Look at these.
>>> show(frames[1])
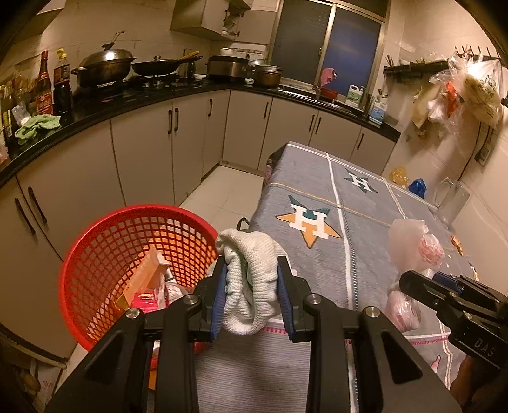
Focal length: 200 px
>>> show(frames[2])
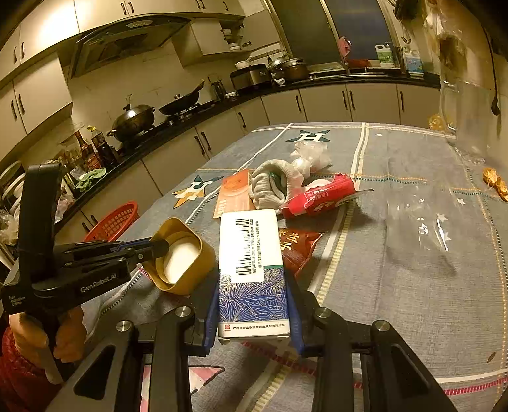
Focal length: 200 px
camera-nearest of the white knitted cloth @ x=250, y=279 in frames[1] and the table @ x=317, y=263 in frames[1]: the white knitted cloth
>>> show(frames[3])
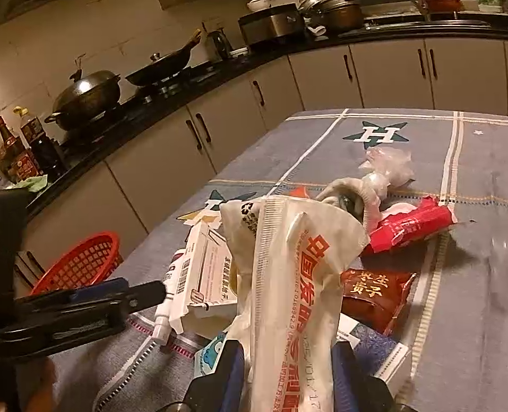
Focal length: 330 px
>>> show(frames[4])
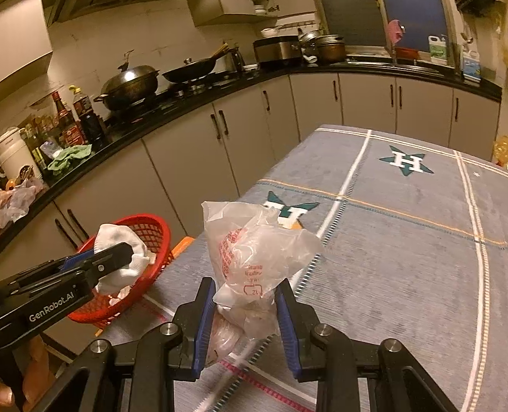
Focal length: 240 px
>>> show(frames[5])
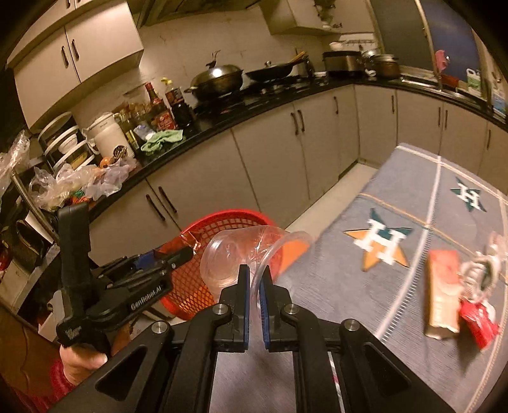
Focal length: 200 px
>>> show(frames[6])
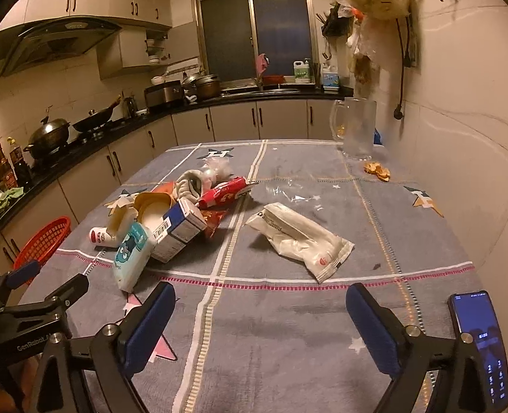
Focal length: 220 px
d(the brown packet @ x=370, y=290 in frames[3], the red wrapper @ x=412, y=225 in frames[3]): 6.2 cm
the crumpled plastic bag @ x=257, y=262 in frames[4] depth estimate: 10.4 cm
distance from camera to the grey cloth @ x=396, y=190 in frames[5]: 27.1 cm
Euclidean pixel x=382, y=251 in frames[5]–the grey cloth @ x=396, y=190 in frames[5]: 14.3 cm
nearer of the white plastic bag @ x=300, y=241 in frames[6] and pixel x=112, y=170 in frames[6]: the white plastic bag @ x=300, y=241 in frames[6]
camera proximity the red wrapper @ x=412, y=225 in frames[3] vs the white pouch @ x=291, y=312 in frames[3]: the white pouch
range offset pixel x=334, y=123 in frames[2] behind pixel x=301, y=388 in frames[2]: 38.7 cm
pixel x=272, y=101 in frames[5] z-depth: 78.2 cm
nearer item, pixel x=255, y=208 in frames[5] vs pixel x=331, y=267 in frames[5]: pixel x=331, y=267 in frames[5]
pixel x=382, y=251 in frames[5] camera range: 20.9 cm
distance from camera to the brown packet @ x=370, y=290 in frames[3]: 19.9 cm
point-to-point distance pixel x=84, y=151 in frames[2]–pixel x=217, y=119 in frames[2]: 85.2 cm
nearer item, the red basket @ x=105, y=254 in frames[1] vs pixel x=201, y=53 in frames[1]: the red basket @ x=105, y=254 in frames[1]
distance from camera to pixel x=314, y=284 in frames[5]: 20.9 cm
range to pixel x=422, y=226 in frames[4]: 23.4 cm
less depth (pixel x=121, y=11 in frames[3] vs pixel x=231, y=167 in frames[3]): pixel x=231, y=167 in frames[3]
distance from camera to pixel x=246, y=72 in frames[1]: 132.8 cm
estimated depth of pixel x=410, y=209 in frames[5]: 23.5 cm
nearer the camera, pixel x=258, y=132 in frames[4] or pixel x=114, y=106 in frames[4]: pixel x=114, y=106 in frames[4]
